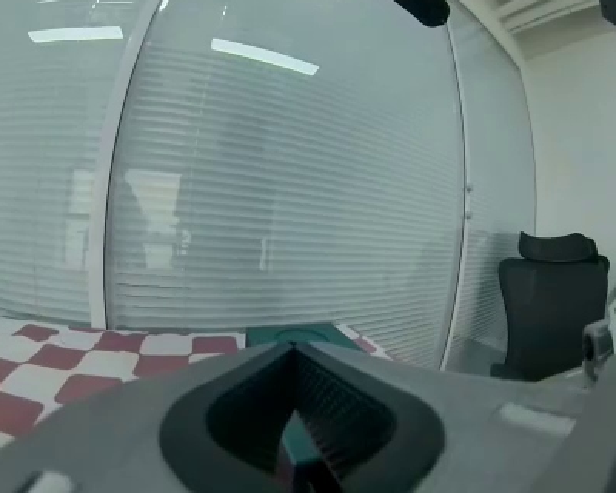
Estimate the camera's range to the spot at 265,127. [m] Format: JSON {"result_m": 0.46}
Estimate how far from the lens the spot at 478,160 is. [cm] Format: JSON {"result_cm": 80}
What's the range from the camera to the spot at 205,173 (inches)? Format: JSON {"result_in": 17}
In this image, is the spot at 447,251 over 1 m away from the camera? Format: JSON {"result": false}
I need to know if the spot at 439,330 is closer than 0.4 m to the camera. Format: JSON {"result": false}
